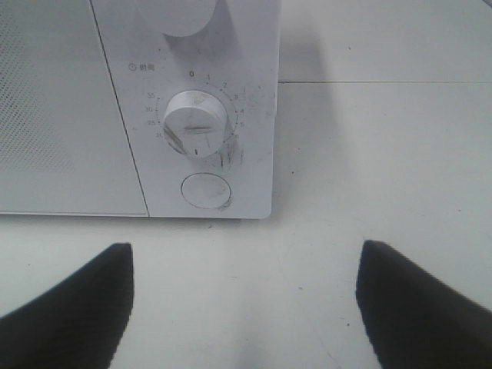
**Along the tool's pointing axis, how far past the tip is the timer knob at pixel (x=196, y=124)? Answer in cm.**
11.0 centimetres.

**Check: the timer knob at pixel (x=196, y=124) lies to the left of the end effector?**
Yes.

